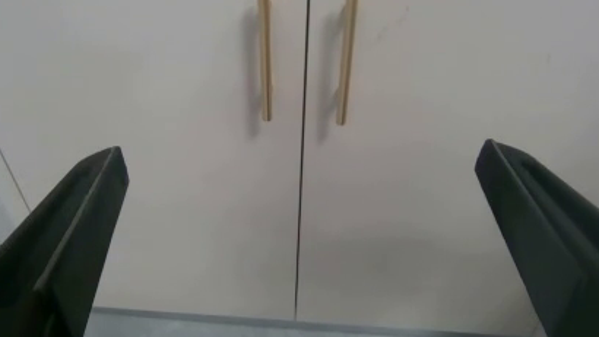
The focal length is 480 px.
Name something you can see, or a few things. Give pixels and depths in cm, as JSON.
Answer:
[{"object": "cabinet doors", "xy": [292, 132], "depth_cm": 51.8}]

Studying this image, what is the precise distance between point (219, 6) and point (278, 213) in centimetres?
27.9

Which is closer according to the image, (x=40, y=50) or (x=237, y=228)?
(x=40, y=50)

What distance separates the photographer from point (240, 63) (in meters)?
0.463

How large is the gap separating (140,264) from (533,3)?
1.939 ft

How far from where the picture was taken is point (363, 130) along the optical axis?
51.4cm

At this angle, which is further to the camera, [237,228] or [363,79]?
[237,228]

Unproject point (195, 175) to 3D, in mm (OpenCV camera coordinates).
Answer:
(-128, 9, 568)

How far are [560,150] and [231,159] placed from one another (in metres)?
0.360

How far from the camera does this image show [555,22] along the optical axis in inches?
16.77

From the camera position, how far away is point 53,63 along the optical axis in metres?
0.469

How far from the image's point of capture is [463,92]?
0.478 metres

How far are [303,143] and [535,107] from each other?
0.781ft

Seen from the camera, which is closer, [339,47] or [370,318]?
[339,47]

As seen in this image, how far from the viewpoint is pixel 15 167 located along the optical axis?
1.873 feet

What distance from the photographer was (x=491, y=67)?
18.04 inches

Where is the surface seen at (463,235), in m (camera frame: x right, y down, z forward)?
(0.211, 0.087, 0.623)

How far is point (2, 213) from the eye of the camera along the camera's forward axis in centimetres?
60.7
